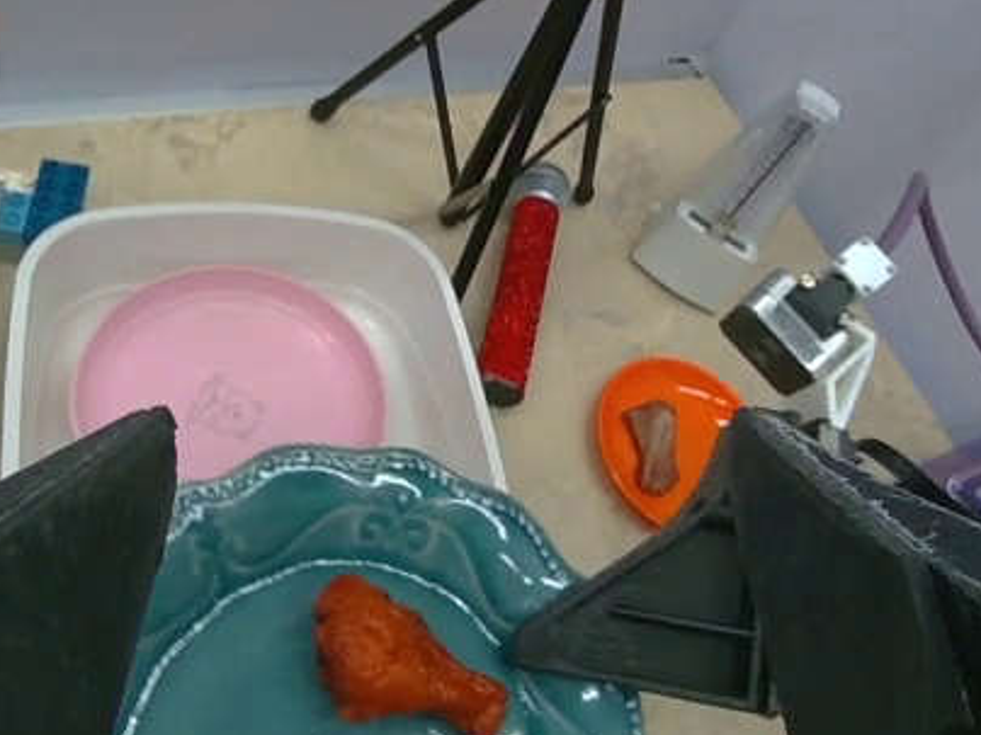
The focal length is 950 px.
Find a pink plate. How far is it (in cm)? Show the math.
Pixel: (256, 362)
Edge pixels: (71, 400), (364, 342)
Span in pixels = sqrt((364 - 71)^2 + (400 - 342)^2) = 299 px
Real span: about 19.6 cm
Depth = focal length * real span / span in pixels = 950 * 19.6 / 299 = 62.3 cm
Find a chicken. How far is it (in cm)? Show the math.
Pixel: (384, 665)
Edge pixels: (361, 720), (432, 636)
Span in pixels = sqrt((432 - 361)^2 + (720 - 636)^2) = 110 px
Real span: about 3.1 cm
Depth = focal length * real span / span in pixels = 950 * 3.1 / 110 = 26.8 cm
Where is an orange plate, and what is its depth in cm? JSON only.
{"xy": [705, 403], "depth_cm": 77.1}
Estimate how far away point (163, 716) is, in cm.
26.4
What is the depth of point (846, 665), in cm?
9.9
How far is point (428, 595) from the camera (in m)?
0.321
